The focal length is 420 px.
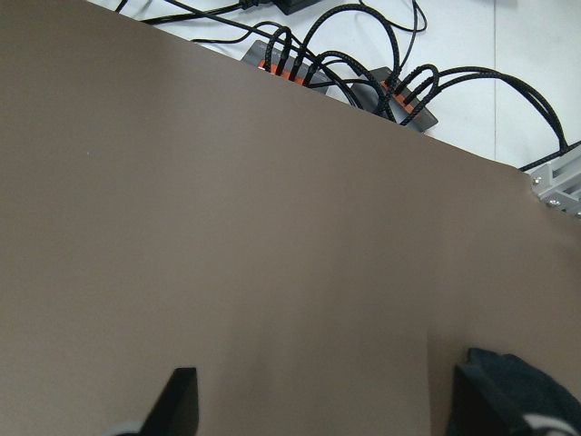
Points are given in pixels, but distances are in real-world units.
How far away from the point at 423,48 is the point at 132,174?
414mm

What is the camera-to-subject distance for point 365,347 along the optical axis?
0.29 metres

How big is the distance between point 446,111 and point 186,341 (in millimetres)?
416

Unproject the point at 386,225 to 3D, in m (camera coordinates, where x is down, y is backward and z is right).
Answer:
(0.005, -0.342, 0.077)

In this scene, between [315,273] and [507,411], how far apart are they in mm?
208

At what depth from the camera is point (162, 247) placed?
10.95 inches

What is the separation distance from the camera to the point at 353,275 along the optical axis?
31.4 cm

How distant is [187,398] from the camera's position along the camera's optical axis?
0.377ft

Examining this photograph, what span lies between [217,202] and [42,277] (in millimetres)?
118

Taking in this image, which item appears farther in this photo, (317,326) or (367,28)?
(367,28)

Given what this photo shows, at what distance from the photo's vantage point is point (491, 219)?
1.246 ft

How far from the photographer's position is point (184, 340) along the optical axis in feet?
0.84

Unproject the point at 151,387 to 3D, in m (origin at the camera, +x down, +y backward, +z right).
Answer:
(0.095, -0.240, -0.079)

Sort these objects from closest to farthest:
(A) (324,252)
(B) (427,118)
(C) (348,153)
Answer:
1. (A) (324,252)
2. (C) (348,153)
3. (B) (427,118)

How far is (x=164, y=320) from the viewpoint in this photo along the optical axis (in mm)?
259

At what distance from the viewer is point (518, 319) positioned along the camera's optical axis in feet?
1.12

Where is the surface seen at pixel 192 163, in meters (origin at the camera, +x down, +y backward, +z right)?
(-0.041, -0.309, -0.072)

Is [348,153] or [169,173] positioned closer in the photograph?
[169,173]

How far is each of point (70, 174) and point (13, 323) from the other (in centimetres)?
9.8

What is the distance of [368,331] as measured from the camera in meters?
0.30

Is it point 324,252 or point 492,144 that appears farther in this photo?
point 492,144

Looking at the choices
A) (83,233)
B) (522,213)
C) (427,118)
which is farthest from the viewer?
(427,118)

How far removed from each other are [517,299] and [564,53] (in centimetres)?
50.0
